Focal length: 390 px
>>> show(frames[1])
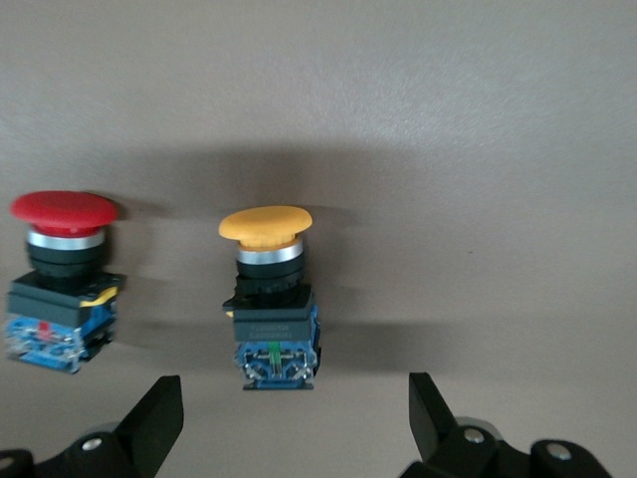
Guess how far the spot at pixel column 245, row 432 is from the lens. 8.4in
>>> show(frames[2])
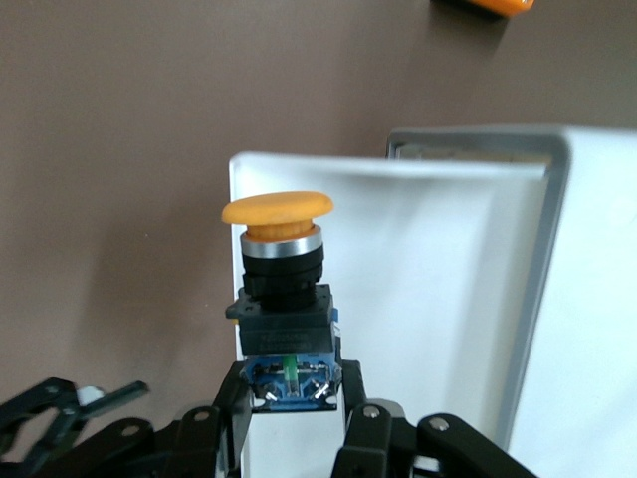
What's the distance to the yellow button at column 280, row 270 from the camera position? 5.3in
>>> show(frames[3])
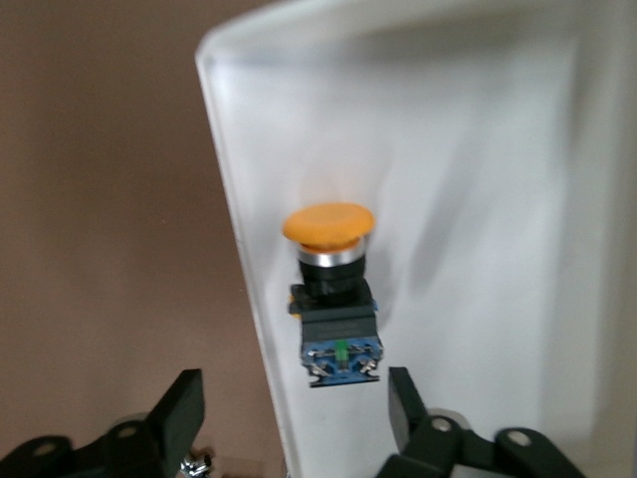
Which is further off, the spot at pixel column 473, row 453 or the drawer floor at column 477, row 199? The drawer floor at column 477, row 199
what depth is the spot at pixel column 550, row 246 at 7.8in
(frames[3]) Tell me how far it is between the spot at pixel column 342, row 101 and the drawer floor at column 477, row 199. 3.2in
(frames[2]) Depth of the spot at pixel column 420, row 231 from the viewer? 9.8in
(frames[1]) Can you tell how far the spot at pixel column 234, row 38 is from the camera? 6.4in
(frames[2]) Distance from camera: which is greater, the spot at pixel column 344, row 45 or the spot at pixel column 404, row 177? The spot at pixel column 344, row 45
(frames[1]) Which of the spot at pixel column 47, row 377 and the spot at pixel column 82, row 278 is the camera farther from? The spot at pixel column 47, row 377
